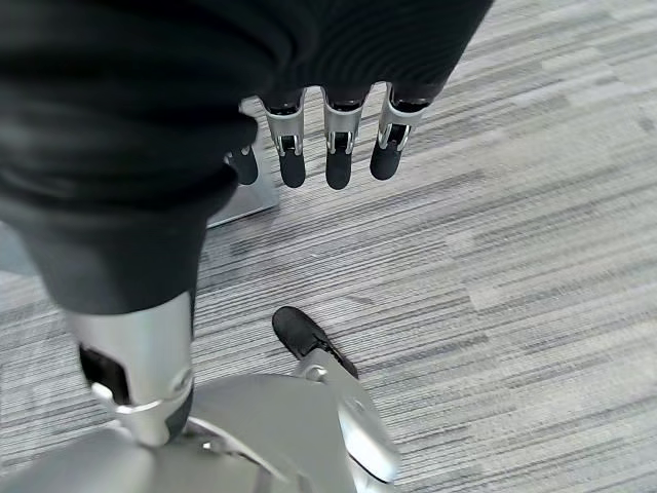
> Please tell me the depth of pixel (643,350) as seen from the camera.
48.0 centimetres
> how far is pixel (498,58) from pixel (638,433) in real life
70.2 centimetres
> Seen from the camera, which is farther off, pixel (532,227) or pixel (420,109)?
pixel (532,227)
